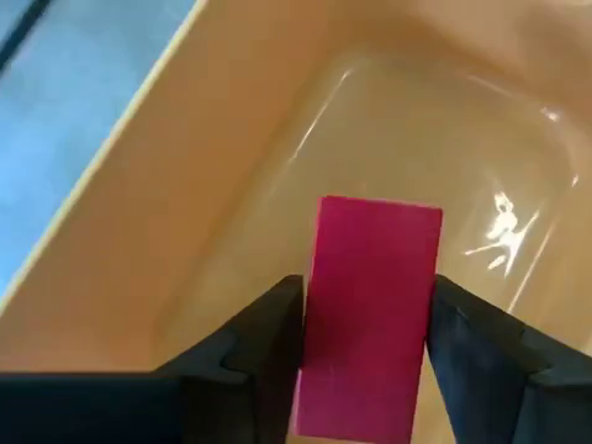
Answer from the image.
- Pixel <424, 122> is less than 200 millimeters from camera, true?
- yes
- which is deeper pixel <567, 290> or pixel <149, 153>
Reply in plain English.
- My answer is pixel <567, 290>.
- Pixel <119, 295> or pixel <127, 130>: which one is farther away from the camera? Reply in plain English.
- Probably pixel <119, 295>.
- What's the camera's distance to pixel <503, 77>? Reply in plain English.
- It's roughly 153 millimeters from the lens.
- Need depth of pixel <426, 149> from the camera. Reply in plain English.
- Looks like 157 millimeters.
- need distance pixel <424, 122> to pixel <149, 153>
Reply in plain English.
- Close to 105 millimeters.
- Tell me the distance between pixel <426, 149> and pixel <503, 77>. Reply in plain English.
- Just about 42 millimeters.
